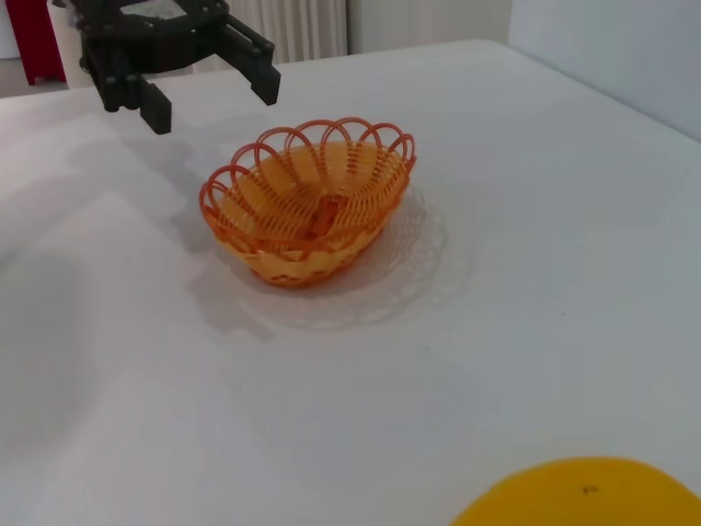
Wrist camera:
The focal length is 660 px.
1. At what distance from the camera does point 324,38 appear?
~1.857 m
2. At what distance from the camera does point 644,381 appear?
~0.322 m
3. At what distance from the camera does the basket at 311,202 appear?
~0.456 m
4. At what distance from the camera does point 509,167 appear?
~0.524 m
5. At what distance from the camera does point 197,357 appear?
~0.344 m
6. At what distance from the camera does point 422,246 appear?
~0.430 m
